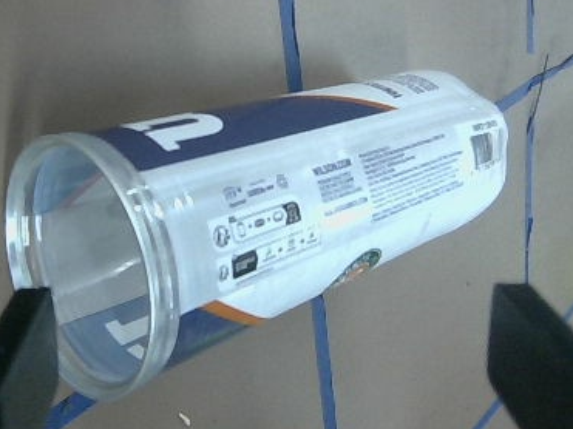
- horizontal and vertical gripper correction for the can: Left by 24 millimetres and up by 3 millimetres
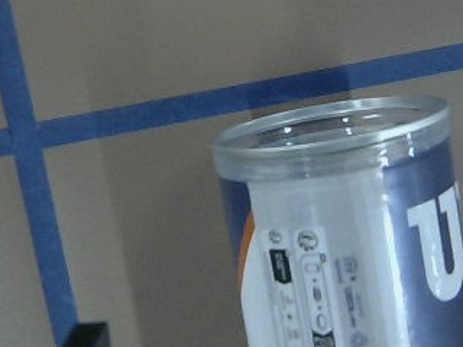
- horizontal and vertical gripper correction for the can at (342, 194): Right by 10 millimetres and up by 28 millimetres
